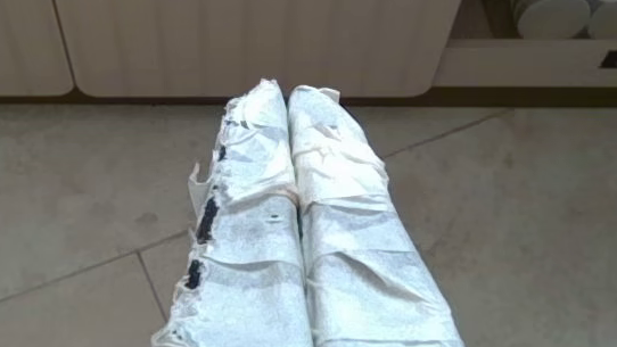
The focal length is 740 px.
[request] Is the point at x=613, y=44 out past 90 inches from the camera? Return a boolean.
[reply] False
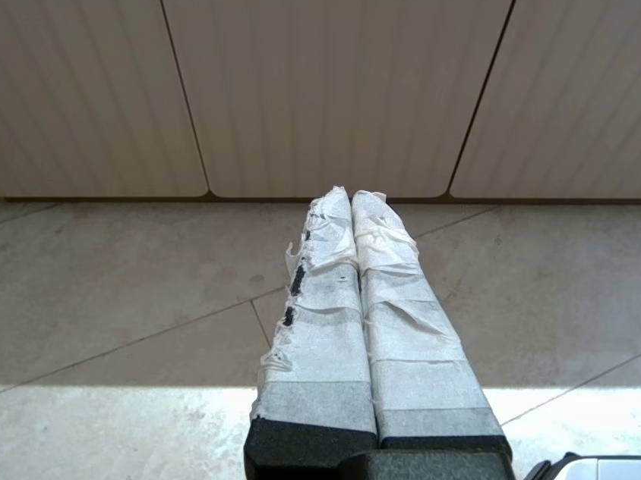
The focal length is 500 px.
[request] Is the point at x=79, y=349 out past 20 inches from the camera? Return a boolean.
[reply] True
